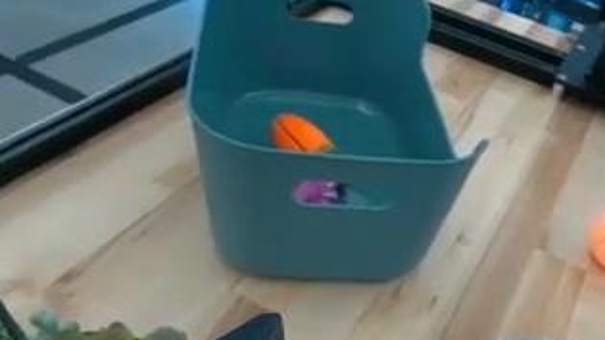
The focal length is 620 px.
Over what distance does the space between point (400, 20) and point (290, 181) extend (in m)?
0.27

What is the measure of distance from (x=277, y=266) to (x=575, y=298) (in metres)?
0.23

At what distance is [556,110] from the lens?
68.3 cm

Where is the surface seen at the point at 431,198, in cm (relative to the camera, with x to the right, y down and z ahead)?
(8.0, 1.8, 37.8)

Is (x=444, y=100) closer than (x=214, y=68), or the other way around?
(x=214, y=68)

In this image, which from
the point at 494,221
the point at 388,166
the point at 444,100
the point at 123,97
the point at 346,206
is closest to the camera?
the point at 388,166

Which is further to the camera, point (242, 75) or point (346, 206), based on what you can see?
point (242, 75)

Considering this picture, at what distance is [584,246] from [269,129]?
29.4cm

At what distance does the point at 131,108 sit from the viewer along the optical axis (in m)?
0.58

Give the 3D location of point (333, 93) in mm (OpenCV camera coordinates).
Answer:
(32, -74, 618)

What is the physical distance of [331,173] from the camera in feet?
1.17

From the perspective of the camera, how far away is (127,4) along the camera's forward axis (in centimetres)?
280.1

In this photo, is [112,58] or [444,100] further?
[112,58]

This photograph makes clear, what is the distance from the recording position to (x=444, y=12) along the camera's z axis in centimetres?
82.2

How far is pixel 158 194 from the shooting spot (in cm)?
49.4

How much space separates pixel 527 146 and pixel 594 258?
0.16m

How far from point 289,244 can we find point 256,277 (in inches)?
1.87

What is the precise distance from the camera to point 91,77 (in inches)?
90.30

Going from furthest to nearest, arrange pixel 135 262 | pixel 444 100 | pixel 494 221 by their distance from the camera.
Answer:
pixel 444 100
pixel 494 221
pixel 135 262

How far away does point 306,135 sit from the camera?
0.51 m

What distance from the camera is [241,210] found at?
386 millimetres

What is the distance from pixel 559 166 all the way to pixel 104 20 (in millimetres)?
2381

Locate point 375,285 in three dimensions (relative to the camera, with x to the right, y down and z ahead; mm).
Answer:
(53, 82, 438)
